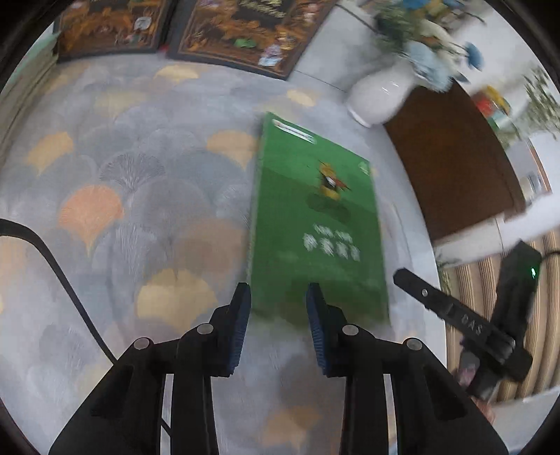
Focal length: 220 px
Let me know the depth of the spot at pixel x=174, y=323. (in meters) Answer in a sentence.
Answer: Along the camera's viewing axis, the spot at pixel x=174, y=323 is 0.120 m out.
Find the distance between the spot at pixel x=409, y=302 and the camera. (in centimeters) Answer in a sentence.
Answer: The distance between the lens and the spot at pixel x=409, y=302 is 24.6 cm.
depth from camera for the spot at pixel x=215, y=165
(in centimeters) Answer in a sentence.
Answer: The range from the camera to the spot at pixel x=215, y=165 is 17.3 cm.
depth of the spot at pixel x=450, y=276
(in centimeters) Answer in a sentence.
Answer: The z-distance from the camera to the spot at pixel x=450, y=276 is 122.7 cm.
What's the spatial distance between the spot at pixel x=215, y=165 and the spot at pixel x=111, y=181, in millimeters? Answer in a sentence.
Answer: The spot at pixel x=111, y=181 lies at a distance from the spot at pixel x=215, y=165 of about 89 mm.
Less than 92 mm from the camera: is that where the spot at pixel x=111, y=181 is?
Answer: No
